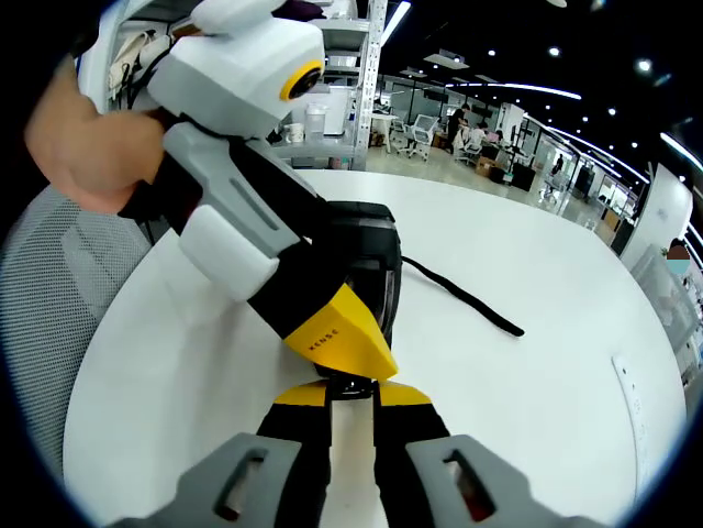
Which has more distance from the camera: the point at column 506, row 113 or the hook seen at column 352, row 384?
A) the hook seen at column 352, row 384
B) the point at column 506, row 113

B) the point at column 506, row 113

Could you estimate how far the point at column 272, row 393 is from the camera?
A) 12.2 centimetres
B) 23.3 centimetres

A) 12.2 centimetres

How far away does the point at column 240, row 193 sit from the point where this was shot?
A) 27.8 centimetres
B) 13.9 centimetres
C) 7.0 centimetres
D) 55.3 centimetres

C) 7.0 centimetres

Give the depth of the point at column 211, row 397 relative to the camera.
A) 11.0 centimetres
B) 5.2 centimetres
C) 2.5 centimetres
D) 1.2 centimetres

A) 11.0 centimetres

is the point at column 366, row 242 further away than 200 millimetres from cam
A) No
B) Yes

A) No

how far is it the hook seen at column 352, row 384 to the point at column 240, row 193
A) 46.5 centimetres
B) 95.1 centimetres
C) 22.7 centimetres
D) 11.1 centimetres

D) 11.1 centimetres

